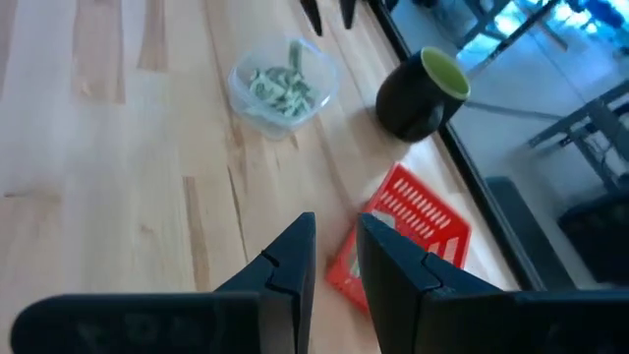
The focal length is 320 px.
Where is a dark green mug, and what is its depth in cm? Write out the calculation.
Position in the image: (425, 88)
Edges: (386, 130), (454, 61)
Apparent span = √((454 - 386)² + (130 - 61)²) = 97 px
Physical span ≈ 13.1 cm
Distance from the camera = focal length · physical span / apparent span = 320 · 13.1 / 97 = 43.2 cm
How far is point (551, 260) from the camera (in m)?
1.97
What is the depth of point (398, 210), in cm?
37.9
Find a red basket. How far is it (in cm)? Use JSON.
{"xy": [405, 205], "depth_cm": 37.1}
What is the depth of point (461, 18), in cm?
339.0
